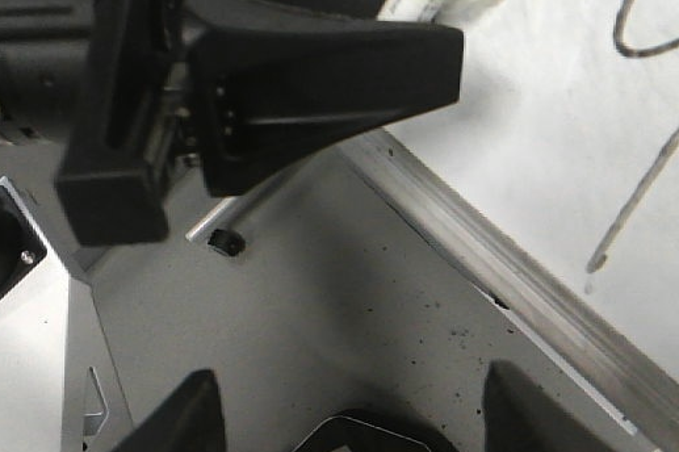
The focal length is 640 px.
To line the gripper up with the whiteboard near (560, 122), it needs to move 6.4cm right.
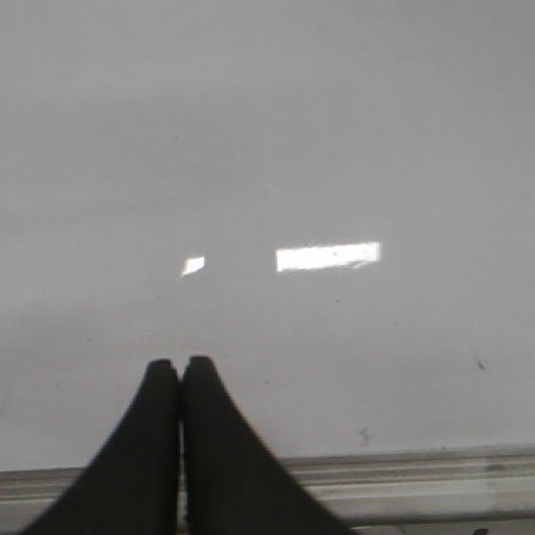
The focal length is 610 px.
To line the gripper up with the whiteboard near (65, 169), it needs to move 3.5cm left.
